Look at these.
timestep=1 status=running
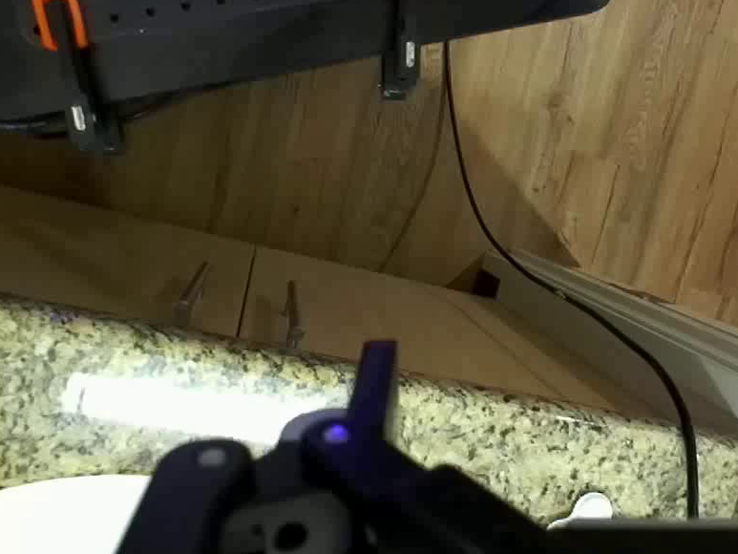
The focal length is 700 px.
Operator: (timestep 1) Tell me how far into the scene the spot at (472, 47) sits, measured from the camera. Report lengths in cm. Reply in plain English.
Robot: Somewhere near 124.1 centimetres.
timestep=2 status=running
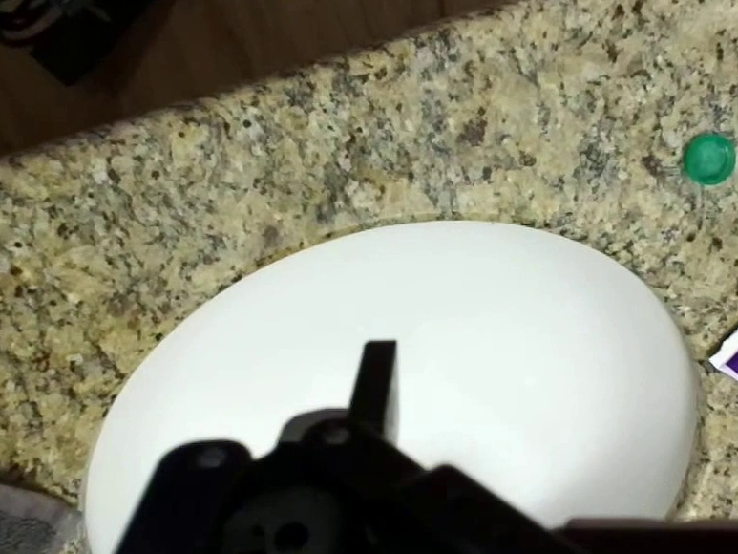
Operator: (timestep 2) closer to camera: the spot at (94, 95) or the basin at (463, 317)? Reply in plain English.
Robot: The basin at (463, 317) is nearer the lens.
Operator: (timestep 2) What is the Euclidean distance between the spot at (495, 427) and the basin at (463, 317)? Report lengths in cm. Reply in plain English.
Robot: About 8.1 centimetres apart.
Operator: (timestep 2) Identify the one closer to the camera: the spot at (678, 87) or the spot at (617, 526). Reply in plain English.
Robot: The spot at (617, 526), it seems.
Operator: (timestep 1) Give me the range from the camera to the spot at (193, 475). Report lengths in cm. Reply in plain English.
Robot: That's 10.6 centimetres.
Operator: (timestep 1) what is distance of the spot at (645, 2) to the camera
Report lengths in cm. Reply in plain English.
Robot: It's 125.2 centimetres away.
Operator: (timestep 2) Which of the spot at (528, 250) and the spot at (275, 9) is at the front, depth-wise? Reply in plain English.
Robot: The spot at (528, 250) sits closer.
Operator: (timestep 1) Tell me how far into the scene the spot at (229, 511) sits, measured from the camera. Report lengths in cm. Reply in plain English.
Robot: Depth: 10.1 centimetres.
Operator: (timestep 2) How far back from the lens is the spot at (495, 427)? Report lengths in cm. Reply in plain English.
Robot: Approximately 45.2 centimetres.
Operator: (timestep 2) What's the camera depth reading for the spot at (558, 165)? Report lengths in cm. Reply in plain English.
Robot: About 40.8 centimetres.
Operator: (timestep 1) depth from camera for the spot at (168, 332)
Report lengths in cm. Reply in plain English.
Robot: 47.9 centimetres from the camera.
